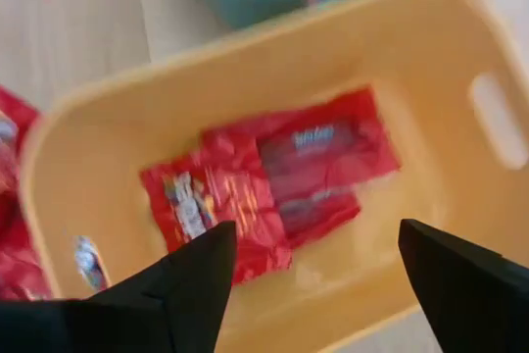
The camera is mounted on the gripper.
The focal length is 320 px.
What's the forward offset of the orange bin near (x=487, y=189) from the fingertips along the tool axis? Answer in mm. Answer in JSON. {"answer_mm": 67}
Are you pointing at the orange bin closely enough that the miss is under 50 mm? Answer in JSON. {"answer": false}
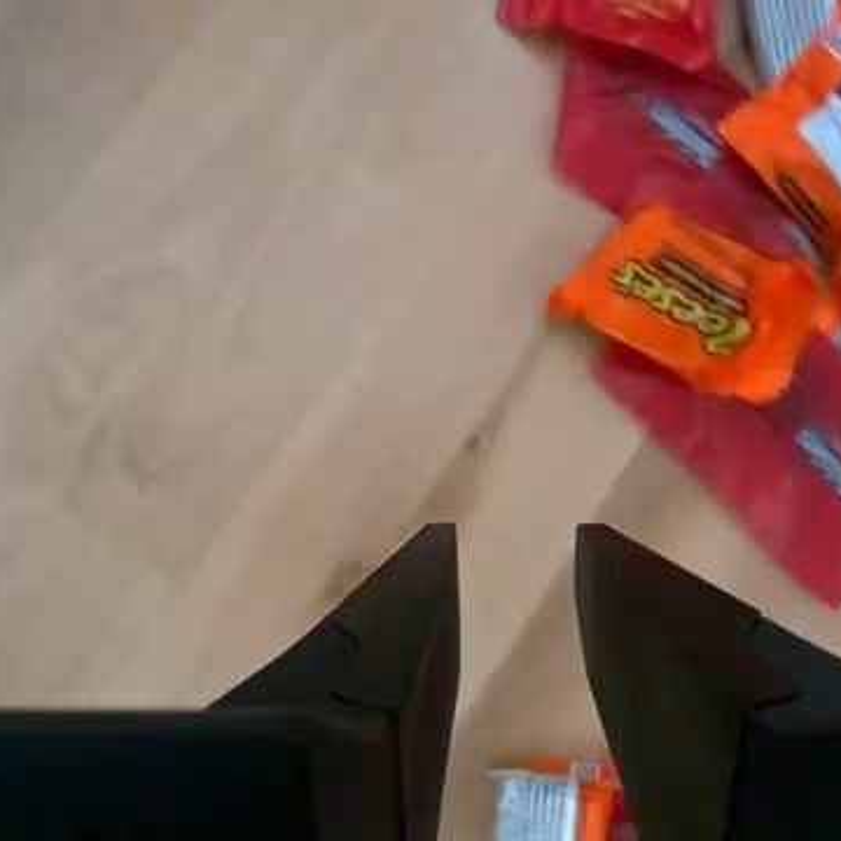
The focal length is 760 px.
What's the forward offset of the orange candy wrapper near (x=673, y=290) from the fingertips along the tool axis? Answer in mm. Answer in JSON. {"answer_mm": 131}
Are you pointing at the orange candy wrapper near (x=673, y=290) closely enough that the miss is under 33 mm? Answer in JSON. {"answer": false}
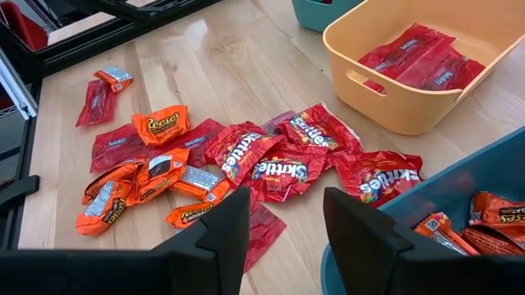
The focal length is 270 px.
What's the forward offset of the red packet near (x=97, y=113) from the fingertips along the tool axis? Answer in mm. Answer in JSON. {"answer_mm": 300}
